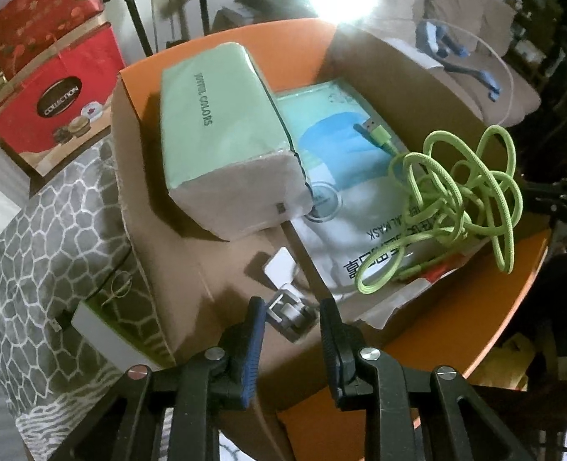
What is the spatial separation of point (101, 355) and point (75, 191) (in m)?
0.174

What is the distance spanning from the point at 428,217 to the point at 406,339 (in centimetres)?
8.8

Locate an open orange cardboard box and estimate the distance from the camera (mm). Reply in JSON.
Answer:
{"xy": [439, 339], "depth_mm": 124}

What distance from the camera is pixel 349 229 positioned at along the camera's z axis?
0.185 metres

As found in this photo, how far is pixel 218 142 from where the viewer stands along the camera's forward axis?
120 mm

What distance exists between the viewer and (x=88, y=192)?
21.0 cm

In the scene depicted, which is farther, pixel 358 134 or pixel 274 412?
pixel 358 134

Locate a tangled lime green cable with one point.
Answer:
[460, 189]

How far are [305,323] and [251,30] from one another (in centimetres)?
24.7

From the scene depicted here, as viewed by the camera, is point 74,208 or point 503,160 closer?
point 503,160

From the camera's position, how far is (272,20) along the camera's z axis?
0.599 meters

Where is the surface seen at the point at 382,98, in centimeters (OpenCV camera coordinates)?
(10.5, -14.3, 23.5)

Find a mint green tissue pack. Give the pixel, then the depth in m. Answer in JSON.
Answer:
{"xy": [227, 139], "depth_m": 0.120}

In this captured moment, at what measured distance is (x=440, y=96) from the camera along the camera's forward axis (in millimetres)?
179

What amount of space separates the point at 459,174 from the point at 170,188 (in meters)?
0.234

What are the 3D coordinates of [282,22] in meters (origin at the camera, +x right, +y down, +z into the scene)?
(-0.003, -0.205, 0.191)

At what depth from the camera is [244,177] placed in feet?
0.413

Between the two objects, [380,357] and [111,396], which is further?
[380,357]

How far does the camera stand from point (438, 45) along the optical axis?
0.693m

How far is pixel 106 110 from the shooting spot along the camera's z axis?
44.7cm

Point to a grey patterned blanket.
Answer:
(57, 239)
